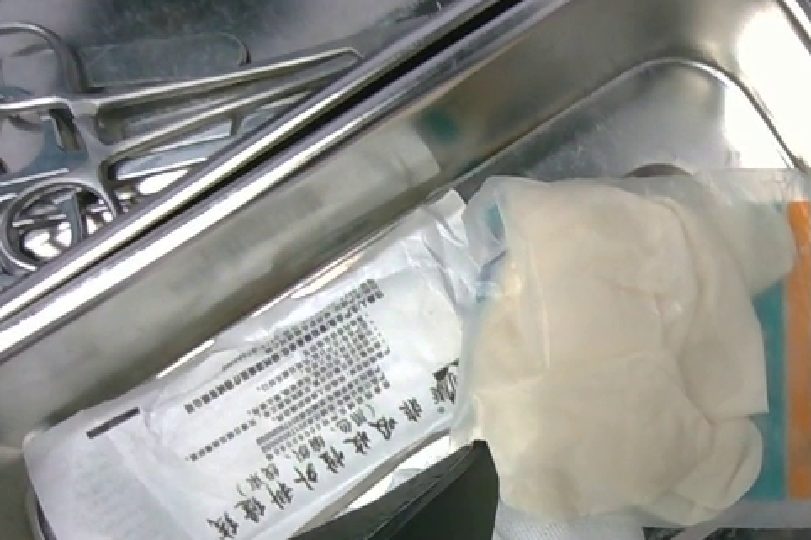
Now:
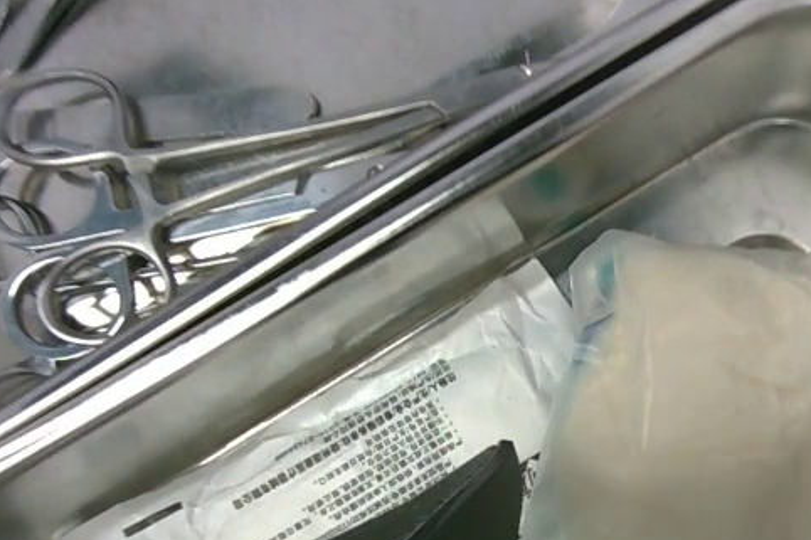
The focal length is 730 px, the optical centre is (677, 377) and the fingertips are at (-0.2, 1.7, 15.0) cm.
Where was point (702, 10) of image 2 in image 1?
out of view
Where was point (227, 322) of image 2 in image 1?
[158, 242]
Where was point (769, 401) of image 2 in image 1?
[649, 307]
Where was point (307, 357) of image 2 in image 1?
[248, 279]
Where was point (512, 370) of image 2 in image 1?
[433, 288]
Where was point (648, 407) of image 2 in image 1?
[545, 326]
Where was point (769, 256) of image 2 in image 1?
[641, 183]
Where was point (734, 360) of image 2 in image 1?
[614, 277]
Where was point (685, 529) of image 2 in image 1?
[590, 427]
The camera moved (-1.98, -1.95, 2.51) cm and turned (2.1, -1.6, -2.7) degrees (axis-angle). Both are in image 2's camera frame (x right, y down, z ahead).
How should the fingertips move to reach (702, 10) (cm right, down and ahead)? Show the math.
Match in image 1: out of view, so can't triangulate
Estimated depth: about 13.7 cm
Right of the camera = (x - centre x) * depth / focal length = (702 - 677) * 13.7 / 730 = 0.5 cm
Down from the camera = (y - centre y) * depth / focal length = (10 - 377) * 13.7 / 730 = -6.9 cm
From the fingertips = (right, down, depth) - fingertips = (0.5, -6.9, 13.7) - (-0.2, 1.7, 15.0) = (0.7, -8.6, -1.3) cm
If I closed now, would that point be between the fingertips? no
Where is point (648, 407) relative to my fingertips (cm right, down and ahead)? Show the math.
Match in image 1: (545, 326)
Lens distortion: small
Corrected for the turn = (545, 326) rotated by (-2.1, 1.6, 2.7) degrees = (568, 347)
Shift in x = 568 - 648 = -80 px
Pixels from centre = 568 - 677 = -109 px
Depth = (focal length * move right - pixels from centre * move ahead) / shift = (730 * (-1.98) - (-109) * 2.51) / (-80) = (-1445.4 - (-273.59)) / (-80) = -1171.81 / (-80) = 14.6 cm
Right of the camera = (x - centre x) * depth / focal length = (648 - 677) * 14.6 / 730 = -0.6 cm
Down from the camera = (y - centre y) * depth / focal length = (407 - 377) * 14.6 / 730 = 0.6 cm
From the fingertips = (right, down, depth) - fingertips = (-0.6, 0.6, 14.6) - (-0.2, 1.7, 15.0) = (-0.4, -1.1, -0.4) cm
If I closed now, would that point be between the fingertips? maybe
